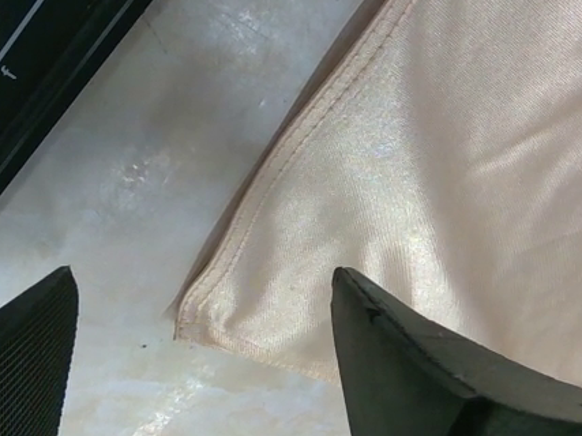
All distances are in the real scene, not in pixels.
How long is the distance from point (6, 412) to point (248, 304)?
104 millimetres

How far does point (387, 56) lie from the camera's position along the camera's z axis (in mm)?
156

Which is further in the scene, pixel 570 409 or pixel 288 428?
pixel 288 428

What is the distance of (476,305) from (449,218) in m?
0.049

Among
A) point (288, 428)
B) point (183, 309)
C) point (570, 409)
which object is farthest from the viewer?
point (288, 428)

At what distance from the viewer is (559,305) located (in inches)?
9.82

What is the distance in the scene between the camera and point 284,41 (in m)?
0.143

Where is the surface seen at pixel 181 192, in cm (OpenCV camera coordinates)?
(-3.0, -0.7, 15.7)

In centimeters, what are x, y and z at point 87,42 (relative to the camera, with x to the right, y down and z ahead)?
(-3.8, -3.3, 10.5)

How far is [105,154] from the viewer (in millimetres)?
142

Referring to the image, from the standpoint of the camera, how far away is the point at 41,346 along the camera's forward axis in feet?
0.358

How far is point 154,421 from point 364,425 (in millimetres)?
109

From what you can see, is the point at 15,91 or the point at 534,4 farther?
the point at 534,4

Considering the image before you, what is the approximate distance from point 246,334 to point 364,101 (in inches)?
3.36

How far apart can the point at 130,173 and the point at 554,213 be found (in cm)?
14.7

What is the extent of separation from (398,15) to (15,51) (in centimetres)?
9.3

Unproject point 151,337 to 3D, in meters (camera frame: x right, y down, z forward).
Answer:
(-0.044, 0.038, 0.182)

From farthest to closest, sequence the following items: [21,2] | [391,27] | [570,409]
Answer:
[391,27] > [21,2] > [570,409]

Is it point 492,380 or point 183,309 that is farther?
point 183,309

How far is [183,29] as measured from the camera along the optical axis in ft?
0.434

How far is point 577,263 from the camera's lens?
0.237m

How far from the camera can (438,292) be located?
0.219 m

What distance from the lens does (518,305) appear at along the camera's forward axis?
9.45 inches
